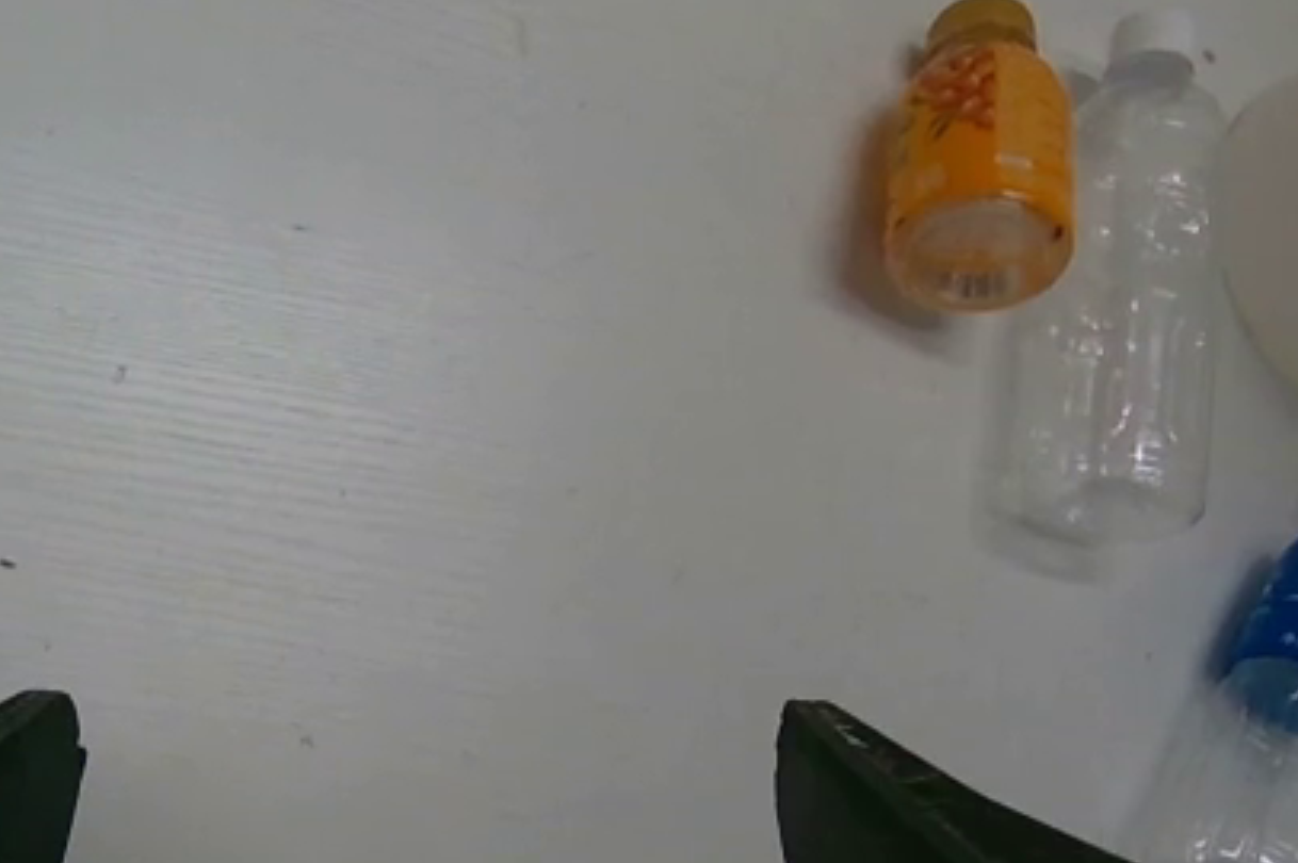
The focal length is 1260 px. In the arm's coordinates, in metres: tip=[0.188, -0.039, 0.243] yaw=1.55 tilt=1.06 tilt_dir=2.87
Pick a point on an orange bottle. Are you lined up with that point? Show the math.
Orange bottle: pixel (983, 142)
Going straight down, the gripper lands at: (135, 730)
Offset right in the image ≈ 0.264 m
Offset up in the image ≈ 0.198 m
Image right, in the arm's axes = (cos(yaw), sin(yaw)) = (cos(1.55), sin(1.55)) = (0.021, 1.000)
Image up, in the arm's axes = (-sin(yaw), cos(yaw)) = (-1.000, 0.021)
Move = offset right × image right + offset up × image up = 0.264 × (0.021, 1.000) + 0.198 × (-1.000, 0.021) = (-0.192, 0.268) m
Target = tip + move = (0.188, -0.039) + (-0.192, 0.268) = (-0.004, 0.229) m
Distance to move = √((-0.192)² + 0.268²) = 0.330 m
Lined up (within 0.02 m)? 0.330 ≥ 0.02, so no
